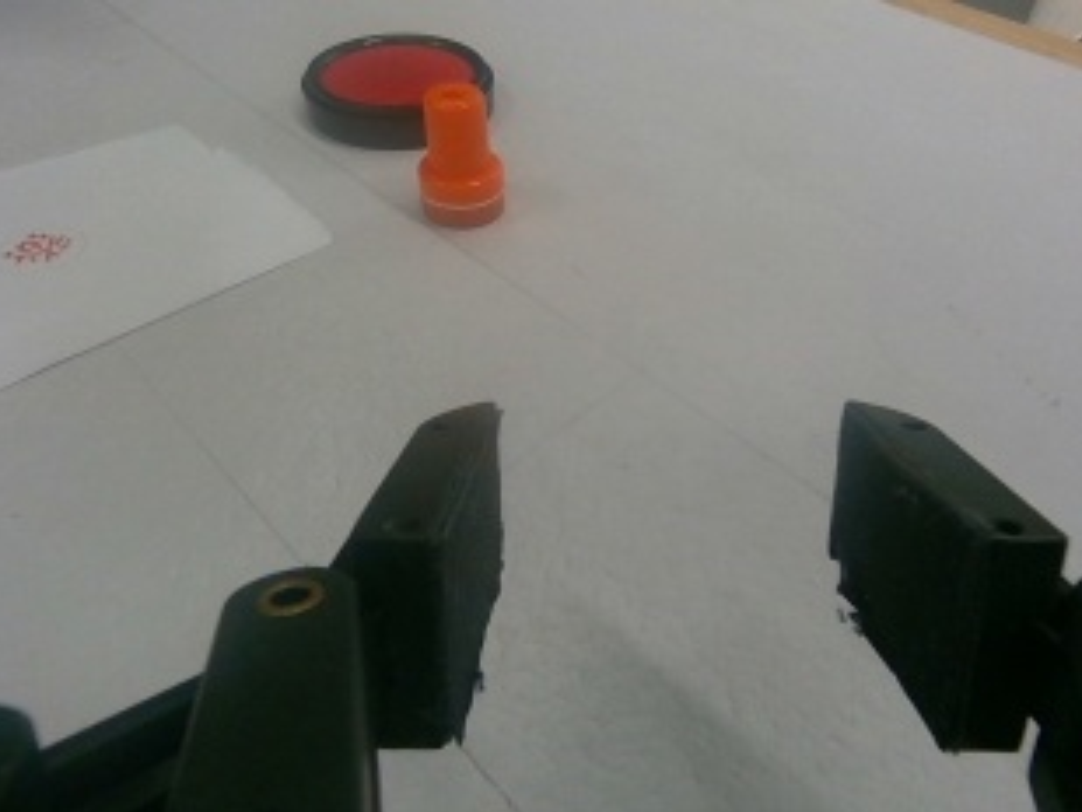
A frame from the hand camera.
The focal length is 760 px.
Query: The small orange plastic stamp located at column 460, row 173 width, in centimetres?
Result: That'd be about 2.0 cm.
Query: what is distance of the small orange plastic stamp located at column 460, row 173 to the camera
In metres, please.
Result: That's 0.224 m.
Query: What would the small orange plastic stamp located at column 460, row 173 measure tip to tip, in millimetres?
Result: I'd put the small orange plastic stamp located at column 460, row 173 at 40 mm.
